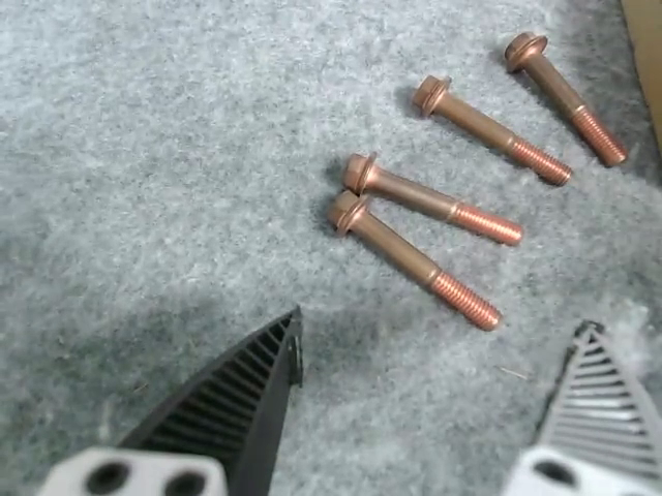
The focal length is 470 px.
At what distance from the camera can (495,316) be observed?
0.570 feet

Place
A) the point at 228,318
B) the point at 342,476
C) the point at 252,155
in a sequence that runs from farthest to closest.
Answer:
the point at 252,155 > the point at 228,318 > the point at 342,476

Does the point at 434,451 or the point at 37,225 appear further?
the point at 37,225

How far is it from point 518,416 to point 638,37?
20.5 centimetres

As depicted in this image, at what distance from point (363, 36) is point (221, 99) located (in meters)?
0.084

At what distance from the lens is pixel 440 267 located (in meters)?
0.187

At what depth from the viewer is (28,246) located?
0.613 ft

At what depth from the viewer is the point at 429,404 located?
0.164 metres

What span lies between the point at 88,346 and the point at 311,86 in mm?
153

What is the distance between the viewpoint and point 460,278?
18.5 cm

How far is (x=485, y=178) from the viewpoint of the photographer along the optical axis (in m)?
0.208

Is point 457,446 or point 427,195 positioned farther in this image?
point 427,195

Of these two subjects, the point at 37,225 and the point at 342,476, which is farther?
the point at 37,225

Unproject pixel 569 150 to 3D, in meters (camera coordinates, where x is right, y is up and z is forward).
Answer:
(0.110, 0.044, 0.216)

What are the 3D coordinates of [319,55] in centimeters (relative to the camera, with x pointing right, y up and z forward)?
(-0.7, 9.9, 24.2)

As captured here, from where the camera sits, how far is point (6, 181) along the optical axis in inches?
7.92

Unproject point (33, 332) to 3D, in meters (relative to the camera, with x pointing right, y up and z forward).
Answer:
(-0.109, -0.031, 0.171)

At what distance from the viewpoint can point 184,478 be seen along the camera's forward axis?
7.1 centimetres

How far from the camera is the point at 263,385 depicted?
103mm

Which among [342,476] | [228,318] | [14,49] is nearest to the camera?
[342,476]

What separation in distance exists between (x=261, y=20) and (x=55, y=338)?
187mm

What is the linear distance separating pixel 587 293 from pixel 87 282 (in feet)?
0.637

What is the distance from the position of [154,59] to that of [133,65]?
1.1 centimetres
